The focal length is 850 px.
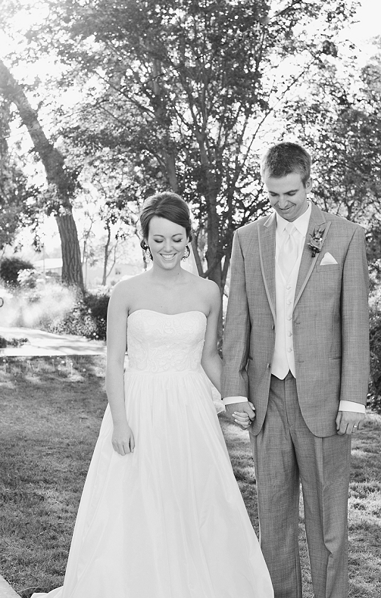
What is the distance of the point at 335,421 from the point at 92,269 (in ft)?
166

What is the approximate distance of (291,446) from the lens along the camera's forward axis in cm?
363

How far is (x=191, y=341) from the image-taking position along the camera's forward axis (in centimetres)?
370

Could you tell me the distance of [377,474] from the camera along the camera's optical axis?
7.20 meters

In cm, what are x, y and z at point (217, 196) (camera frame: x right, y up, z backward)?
(37, 141, -1176)

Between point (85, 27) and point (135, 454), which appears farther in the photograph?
point (85, 27)

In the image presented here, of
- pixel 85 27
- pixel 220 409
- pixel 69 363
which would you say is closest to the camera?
pixel 220 409

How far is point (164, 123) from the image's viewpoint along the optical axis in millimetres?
11413

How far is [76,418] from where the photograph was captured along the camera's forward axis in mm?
9812

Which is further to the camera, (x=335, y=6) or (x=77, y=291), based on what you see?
(x=77, y=291)

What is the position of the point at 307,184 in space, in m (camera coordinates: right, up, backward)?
(0.49, 0.48, -3.55)

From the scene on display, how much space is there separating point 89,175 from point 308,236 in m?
9.17

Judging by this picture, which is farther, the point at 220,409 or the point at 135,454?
the point at 220,409

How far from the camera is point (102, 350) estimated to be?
1577 cm

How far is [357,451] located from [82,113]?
6323 mm

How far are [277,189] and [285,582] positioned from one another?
1.67 meters

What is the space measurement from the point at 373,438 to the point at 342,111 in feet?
15.8

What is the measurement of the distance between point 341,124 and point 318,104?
42 centimetres

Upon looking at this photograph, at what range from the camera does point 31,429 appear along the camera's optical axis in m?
9.08

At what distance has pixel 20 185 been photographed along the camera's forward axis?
13.8 m

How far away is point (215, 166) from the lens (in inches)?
453

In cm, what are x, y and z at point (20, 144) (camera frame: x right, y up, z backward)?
(-265, 240, -1345)

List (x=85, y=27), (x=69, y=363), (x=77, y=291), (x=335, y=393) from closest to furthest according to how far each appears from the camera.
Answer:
(x=335, y=393) < (x=85, y=27) < (x=69, y=363) < (x=77, y=291)
